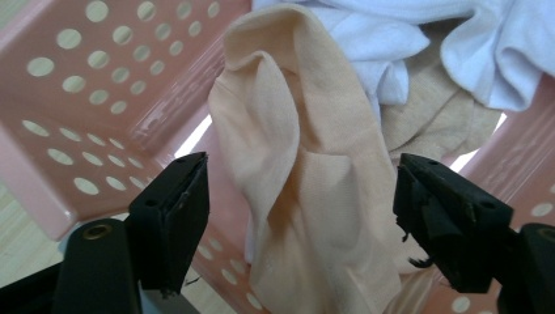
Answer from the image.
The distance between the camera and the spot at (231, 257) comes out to 6 inches.
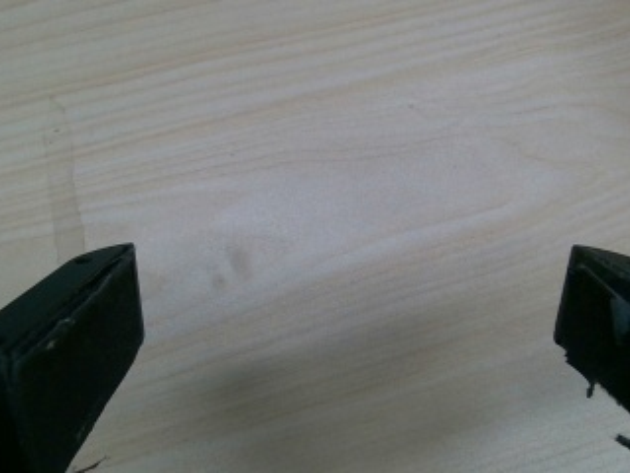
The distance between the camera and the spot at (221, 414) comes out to 5 inches.
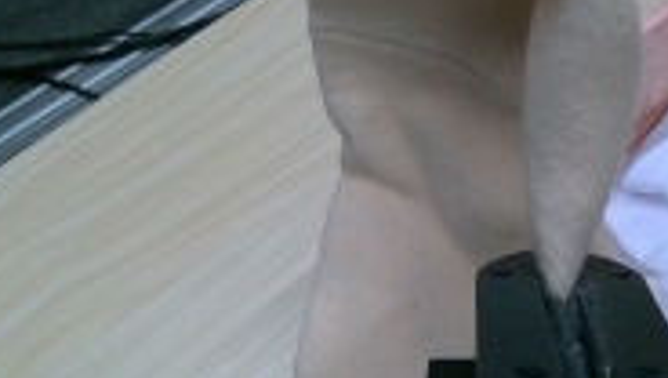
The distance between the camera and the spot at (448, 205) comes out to 6 inches.
